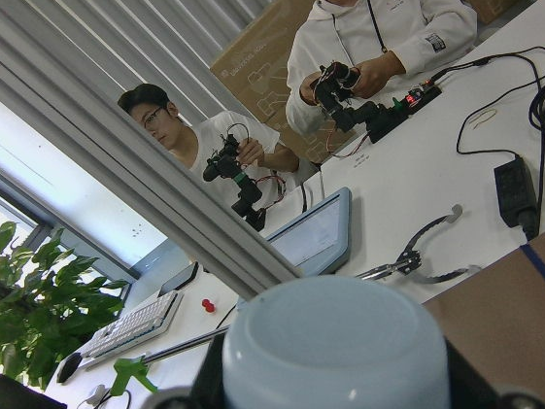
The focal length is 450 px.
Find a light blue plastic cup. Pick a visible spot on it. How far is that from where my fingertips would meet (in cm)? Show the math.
Where the fingertips would meet: pixel (328, 355), depth ≈ 16.0 cm
Light blue plastic cup: pixel (330, 350), depth ≈ 11.3 cm
Ahead = object depth − fingertip depth = 11.3 − 16.0 = -4.7 cm
Right of the fingertips ≈ -0.3 cm
Down from the fingertips ≈ -1.8 cm
Total distance = √(ahead² + right² + down²) = √((-4.7)² + (-0.3)² + (-1.8)²) = 5.0 cm
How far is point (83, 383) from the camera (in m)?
1.315
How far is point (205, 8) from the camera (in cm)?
311.5
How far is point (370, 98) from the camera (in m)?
1.324
